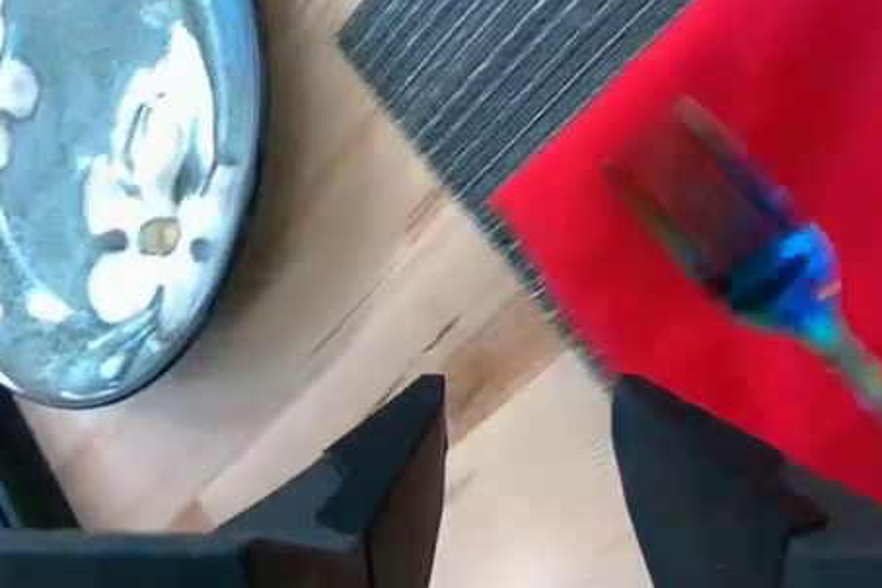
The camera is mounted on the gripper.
Prompt: The blue utensil seen at (801, 306) sits on which side of the fingers, left or right?
A) left B) right
Response: B

Prompt: How much more forward travel do the fingers need to be level with the blue utensil seen at (801, 306)?
A) 53 millimeters B) 83 millimeters C) 34 millimeters
Response: C

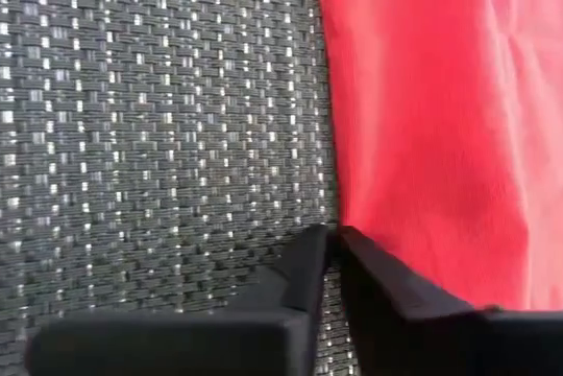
Prompt: The napkin seen at (443, 136) sits on which side of the fingers, left or right?
A) right B) left
Response: A

Prompt: How much more forward travel do the fingers need to be level with the napkin seen at (443, 136) in millimetres? Roughly is fine.
Response: 20 millimeters.

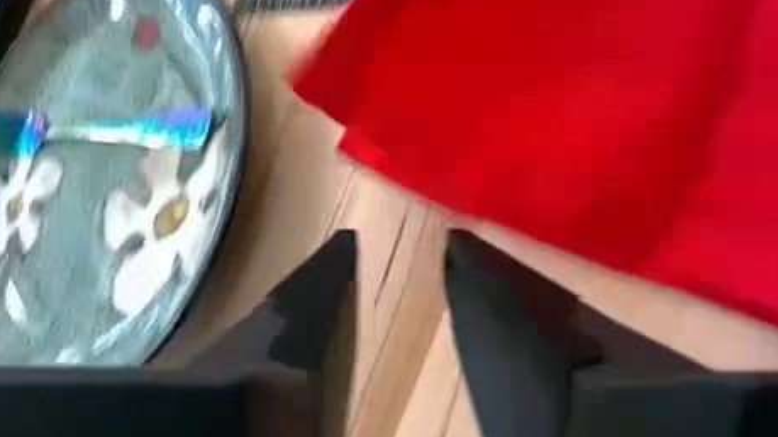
Prompt: The plate seen at (102, 170) sits on which side of the fingers, left or right?
A) left B) right
Response: A

Prompt: How much more forward travel do the fingers need to be level with the plate seen at (102, 170)?
A) 149 millimeters B) 59 millimeters C) 94 millimeters D) 236 millimeters
Response: A

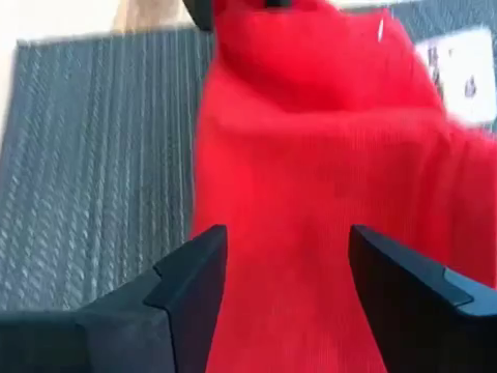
Prompt: The white label seen at (459, 72) sits on which side of the fingers, left or right?
A) left B) right
Response: B

Prompt: How much more forward travel do the fingers need to be level with the white label seen at (459, 72)?
A) 134 millimeters B) 94 millimeters
Response: A

